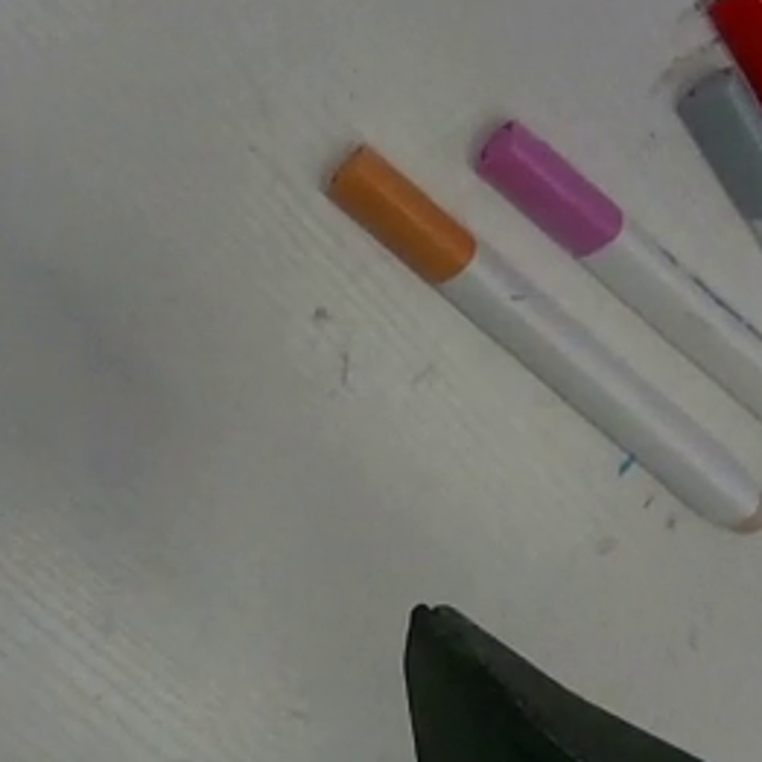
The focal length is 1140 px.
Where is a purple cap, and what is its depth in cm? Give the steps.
Position in the image: (521, 167)
Opposite edges: (488, 138), (605, 240)
Size in the image = sqrt((605 - 488)^2 + (240 - 138)^2) = 155 px
True size: about 3.2 cm
Distance = focal length * true size / size in the image = 1140 * 3.2 / 155 = 23.5 cm
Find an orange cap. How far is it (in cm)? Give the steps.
Position in the image: (369, 191)
Opposite edges: (342, 166), (462, 269)
Size in the image = sqrt((462 - 342)^2 + (269 - 166)^2) = 158 px
True size: about 3.2 cm
Distance = focal length * true size / size in the image = 1140 * 3.2 / 158 = 23.1 cm
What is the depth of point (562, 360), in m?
0.240
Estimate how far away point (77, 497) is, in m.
0.240
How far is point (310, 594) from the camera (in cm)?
25.1
